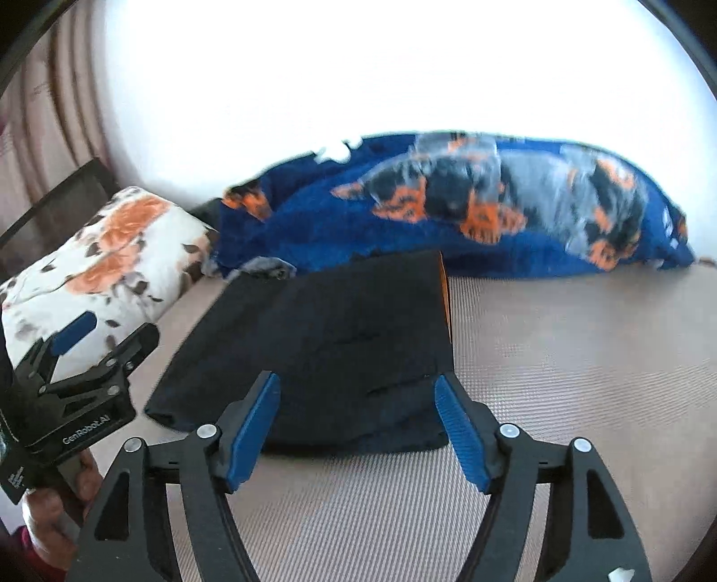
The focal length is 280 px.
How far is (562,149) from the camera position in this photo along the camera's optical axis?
29.9 centimetres

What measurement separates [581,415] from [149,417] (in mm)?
410

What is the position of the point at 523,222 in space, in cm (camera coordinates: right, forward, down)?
(21.2, 29.3, -10.2)

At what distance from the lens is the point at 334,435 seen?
0.594 feet

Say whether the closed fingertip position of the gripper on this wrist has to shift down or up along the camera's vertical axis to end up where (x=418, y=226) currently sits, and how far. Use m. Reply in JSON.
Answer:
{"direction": "up", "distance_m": 0.130}

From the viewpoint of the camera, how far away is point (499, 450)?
0.215 ft

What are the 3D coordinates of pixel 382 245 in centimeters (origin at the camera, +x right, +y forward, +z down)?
(3.3, 34.4, -7.3)

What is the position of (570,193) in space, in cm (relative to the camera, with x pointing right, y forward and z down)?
(28.6, 26.4, -14.6)

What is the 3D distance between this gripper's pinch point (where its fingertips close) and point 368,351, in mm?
105

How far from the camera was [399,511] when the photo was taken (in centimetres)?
14.1

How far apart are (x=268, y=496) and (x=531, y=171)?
442mm

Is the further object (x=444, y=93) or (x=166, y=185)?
(x=166, y=185)

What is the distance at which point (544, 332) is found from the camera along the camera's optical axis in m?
0.24

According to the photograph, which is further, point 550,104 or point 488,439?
point 550,104

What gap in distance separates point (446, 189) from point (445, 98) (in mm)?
200

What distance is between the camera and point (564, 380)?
18.9 centimetres

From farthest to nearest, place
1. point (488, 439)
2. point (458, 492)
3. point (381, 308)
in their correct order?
point (381, 308)
point (458, 492)
point (488, 439)

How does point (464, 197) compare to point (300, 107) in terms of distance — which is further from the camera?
point (300, 107)

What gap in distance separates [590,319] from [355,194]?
0.33 metres

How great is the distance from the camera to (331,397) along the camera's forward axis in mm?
206

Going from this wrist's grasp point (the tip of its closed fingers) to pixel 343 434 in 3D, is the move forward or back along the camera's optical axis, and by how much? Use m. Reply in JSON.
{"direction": "forward", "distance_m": 0.052}

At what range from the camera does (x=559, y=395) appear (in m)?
0.18

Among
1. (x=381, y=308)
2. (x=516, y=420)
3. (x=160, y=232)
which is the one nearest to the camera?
(x=516, y=420)

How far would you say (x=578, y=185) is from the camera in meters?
0.27

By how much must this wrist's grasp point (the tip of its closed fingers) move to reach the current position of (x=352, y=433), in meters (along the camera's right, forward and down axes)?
(-0.004, 0.051, 0.056)

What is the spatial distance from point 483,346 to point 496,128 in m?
0.37

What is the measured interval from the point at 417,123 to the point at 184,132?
461mm
